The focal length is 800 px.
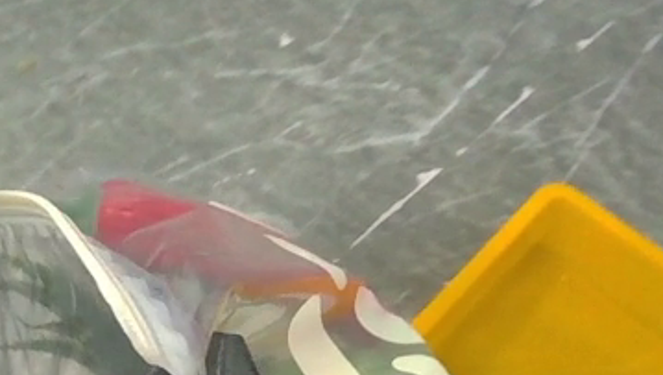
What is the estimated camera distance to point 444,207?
2.052 feet

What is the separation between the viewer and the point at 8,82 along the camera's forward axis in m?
0.672

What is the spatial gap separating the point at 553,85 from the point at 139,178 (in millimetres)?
348

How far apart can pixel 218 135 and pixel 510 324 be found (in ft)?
0.881

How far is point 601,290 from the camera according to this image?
58.5cm

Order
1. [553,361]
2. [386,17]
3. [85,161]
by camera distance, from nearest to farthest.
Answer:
[553,361]
[85,161]
[386,17]

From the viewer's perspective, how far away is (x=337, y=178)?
2.086ft

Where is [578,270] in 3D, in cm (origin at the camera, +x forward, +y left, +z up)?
(58.7, -17.3, -6.0)

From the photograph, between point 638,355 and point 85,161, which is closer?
point 638,355

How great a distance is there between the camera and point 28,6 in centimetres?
71.7

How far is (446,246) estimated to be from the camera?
608 millimetres

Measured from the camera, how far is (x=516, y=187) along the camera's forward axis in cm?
63.8

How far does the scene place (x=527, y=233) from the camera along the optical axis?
21.88 inches

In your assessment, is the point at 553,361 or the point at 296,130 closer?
the point at 553,361

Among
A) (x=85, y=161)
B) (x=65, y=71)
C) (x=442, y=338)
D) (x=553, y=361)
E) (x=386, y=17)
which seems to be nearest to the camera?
(x=442, y=338)

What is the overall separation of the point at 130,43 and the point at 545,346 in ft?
1.386

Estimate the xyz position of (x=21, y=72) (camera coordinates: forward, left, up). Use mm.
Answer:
(678, 269, 100)

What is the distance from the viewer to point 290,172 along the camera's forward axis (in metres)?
0.636

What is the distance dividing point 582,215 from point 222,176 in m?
0.265

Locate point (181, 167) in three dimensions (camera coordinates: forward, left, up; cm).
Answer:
(63.4, 12.0, 1.6)

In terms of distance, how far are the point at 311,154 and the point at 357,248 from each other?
0.091 m

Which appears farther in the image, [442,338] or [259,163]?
[259,163]

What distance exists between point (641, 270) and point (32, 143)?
0.468 m
